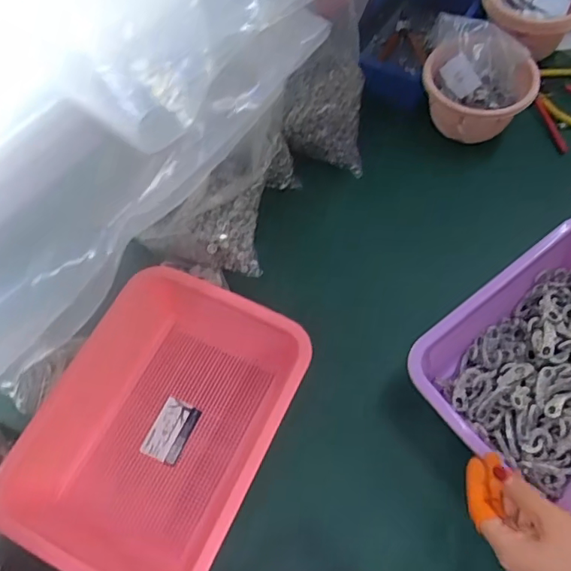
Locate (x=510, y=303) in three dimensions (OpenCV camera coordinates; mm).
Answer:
(267, 21, 630)

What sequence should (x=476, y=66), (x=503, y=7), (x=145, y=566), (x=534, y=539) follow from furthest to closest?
(x=503, y=7)
(x=476, y=66)
(x=145, y=566)
(x=534, y=539)

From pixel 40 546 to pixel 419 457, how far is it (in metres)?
0.388

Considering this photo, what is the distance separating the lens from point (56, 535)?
532 mm

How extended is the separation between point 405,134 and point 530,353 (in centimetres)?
37.4

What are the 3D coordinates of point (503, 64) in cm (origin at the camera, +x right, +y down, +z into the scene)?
(31.0, -31.3, 76.2)

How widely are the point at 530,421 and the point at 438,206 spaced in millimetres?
366

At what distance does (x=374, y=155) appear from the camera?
79.5 centimetres

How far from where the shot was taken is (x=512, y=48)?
29.68 inches

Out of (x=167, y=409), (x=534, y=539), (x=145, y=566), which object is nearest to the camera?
(x=534, y=539)

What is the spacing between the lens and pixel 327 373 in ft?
2.162

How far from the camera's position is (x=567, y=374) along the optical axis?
0.566 metres

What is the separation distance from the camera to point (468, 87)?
0.781 metres

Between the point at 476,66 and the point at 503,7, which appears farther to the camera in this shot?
the point at 503,7

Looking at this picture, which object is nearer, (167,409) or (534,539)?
(534,539)

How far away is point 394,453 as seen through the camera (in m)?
0.587

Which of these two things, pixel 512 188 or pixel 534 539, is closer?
pixel 534 539

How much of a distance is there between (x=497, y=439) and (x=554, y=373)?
0.098 m

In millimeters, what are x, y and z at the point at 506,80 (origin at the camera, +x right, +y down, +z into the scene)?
(315, -293, 766)

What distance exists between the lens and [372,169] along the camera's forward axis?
79.7 cm

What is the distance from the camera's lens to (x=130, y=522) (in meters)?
0.559

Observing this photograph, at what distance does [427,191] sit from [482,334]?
272 mm

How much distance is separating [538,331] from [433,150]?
1.091 ft
